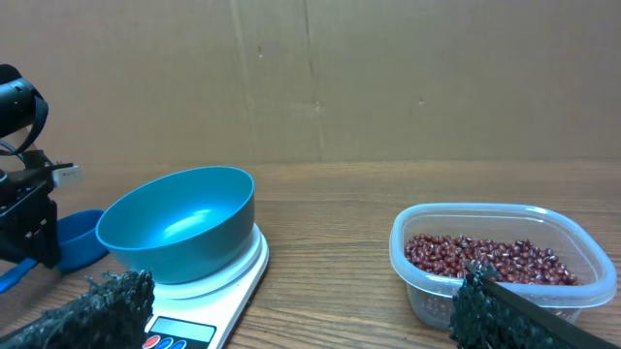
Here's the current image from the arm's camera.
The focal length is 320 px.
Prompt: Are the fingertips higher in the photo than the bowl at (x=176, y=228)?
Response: no

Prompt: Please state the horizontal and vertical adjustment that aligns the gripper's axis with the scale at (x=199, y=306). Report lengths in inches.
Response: left: 4.3, down: 7.0

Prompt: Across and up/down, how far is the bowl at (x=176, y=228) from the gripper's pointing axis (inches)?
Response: left: 6.8, down: 6.3

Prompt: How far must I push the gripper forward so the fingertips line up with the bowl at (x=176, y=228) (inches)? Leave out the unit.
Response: 10.4

